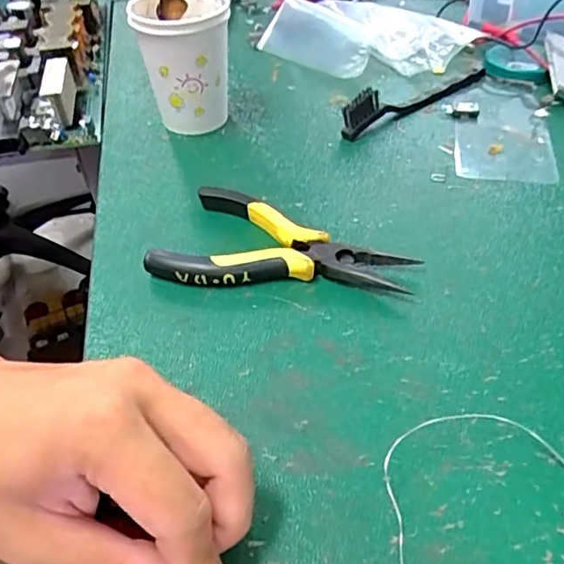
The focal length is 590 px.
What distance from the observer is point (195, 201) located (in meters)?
0.41

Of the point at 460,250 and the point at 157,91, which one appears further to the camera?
the point at 157,91

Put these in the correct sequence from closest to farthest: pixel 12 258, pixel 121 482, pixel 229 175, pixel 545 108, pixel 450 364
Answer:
pixel 121 482
pixel 450 364
pixel 229 175
pixel 545 108
pixel 12 258

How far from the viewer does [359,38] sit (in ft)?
1.78

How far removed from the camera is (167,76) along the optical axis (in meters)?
0.43

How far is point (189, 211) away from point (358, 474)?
0.22 metres

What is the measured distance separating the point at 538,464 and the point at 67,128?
1.369 ft

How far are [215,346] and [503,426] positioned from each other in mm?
148

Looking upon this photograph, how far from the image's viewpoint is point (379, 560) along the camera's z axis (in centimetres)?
22.4

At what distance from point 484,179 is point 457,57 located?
8.18 inches

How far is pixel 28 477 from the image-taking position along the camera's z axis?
189 mm

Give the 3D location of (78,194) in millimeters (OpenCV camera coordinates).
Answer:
(-559, -241, 1639)

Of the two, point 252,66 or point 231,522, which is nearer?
point 231,522

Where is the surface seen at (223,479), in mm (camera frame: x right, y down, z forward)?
(-21, 72, 210)

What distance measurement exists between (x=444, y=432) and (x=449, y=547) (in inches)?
2.07

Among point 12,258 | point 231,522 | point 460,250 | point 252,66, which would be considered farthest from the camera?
point 12,258

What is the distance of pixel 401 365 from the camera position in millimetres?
294

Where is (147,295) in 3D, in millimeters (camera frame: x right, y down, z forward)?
(-78, 8, 343)

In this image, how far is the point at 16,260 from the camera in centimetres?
155.5

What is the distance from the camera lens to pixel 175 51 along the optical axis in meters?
0.42

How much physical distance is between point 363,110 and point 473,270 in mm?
172

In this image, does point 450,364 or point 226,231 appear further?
point 226,231

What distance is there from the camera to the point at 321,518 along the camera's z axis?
0.24 metres
